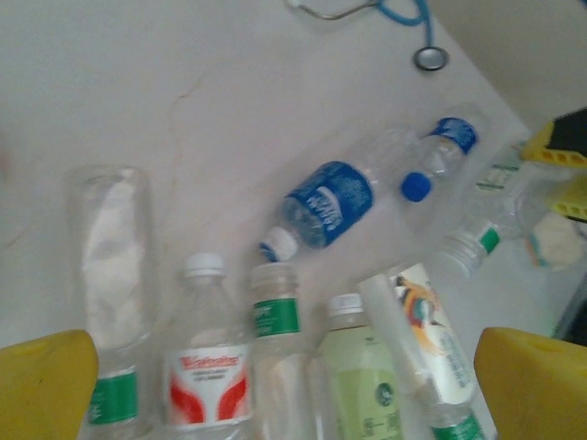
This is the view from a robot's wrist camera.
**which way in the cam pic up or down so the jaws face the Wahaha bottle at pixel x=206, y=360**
down

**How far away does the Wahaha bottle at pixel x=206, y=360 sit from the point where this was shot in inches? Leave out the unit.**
10.1

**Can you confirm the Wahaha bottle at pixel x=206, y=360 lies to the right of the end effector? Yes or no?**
no

